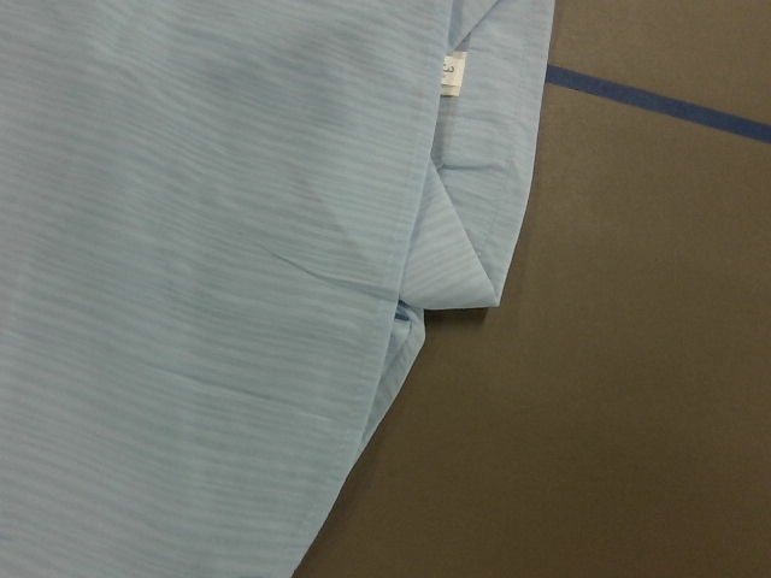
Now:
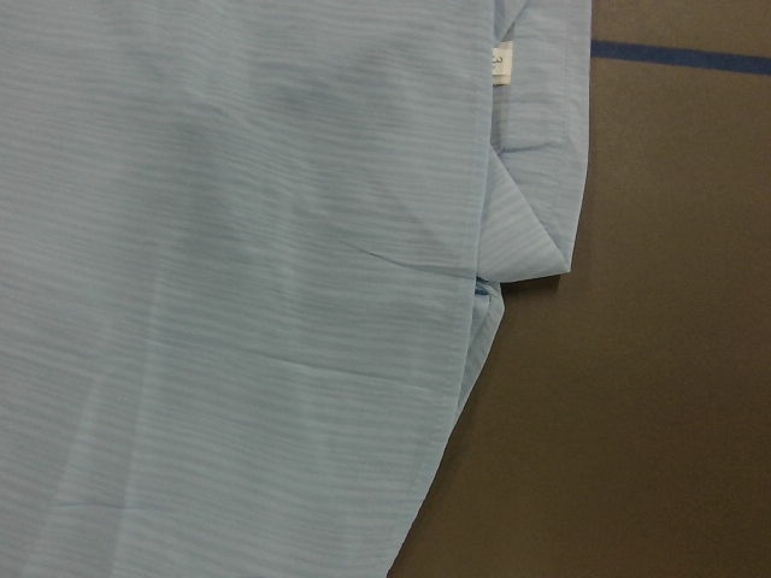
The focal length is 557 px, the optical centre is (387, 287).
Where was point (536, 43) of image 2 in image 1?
[491, 58]
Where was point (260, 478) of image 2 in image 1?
[119, 507]
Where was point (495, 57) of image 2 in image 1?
[447, 65]
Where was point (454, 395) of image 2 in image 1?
[359, 429]
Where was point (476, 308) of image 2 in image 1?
[394, 334]
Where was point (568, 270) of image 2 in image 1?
[496, 304]
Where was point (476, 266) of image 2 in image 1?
[399, 288]
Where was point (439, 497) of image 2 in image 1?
[327, 544]
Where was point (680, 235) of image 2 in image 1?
[614, 280]
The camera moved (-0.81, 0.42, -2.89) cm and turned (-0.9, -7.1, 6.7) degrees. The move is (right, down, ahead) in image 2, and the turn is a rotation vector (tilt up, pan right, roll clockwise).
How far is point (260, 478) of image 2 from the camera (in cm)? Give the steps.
Match in image 1: (119, 507)
Lens distortion: small
Corrected for the turn = (119, 507) rotated by (0.9, 7.1, -6.7) degrees = (226, 511)
Shift in x = 226 - 260 = -34 px
Pixels from centre = 226 - 387 = -161 px
Depth = (focal length · move right - pixels from centre · move ahead) / shift = (557 · (-0.81) - (-161) · (-2.89)) / (-34) = (-451.17 - 465.29) / (-34) = -916.46 / (-34) = 27.0 cm
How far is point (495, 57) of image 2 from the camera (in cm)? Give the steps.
Match in image 1: (447, 65)
Lens distortion: small
Corrected for the turn = (447, 65) rotated by (0.9, 7.1, -6.7) degrees = (491, 41)
Shift in y = 41 - 57 = -16 px
Pixels from centre = 41 - 287 = -246 px
Depth = (focal length · move down - pixels from centre · move ahead) / shift = (557 · 0.42 - (-246) · (-2.89)) / (-16) = (233.94 - 710.94) / (-16) = -477 / (-16) = 29.8 cm
